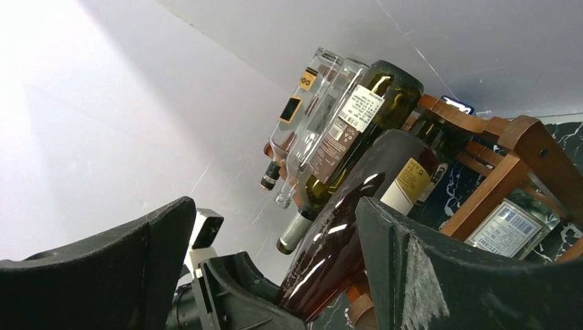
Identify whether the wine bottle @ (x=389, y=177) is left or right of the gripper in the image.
right
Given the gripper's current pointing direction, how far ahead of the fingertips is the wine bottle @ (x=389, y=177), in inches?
3.5 in
